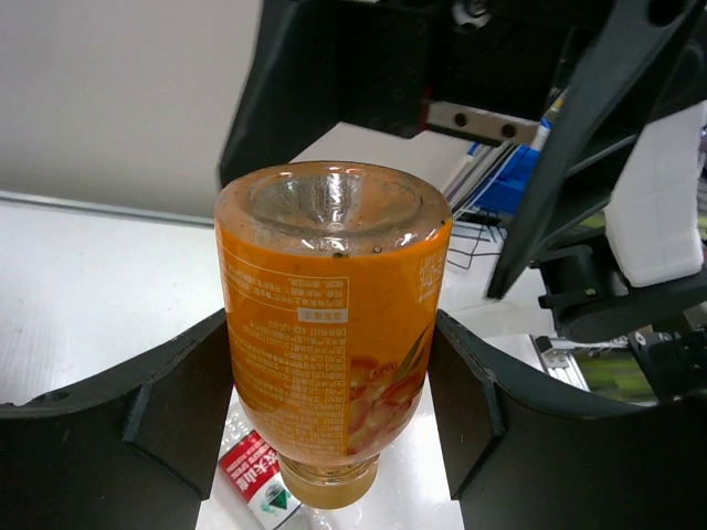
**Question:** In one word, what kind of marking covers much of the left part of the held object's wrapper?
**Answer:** Text

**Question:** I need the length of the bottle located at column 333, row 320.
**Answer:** I make the bottle located at column 333, row 320 about 0.123 meters.

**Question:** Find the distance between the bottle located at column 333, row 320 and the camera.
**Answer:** That's 0.102 meters.

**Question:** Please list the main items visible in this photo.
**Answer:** Bottles, black gripper parts, white tabletop

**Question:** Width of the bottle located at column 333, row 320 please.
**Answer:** Just about 0.056 meters.

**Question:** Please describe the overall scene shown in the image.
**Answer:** An upside-down container with an orange label is held between two black gripper fingers above a white surface. Another item with a red and white label lies below it, and further black mechanical parts are visible at the upper right. A plain pale wall and some blurred clutter form the background.

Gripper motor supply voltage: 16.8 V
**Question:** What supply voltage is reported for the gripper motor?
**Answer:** 16.8 V

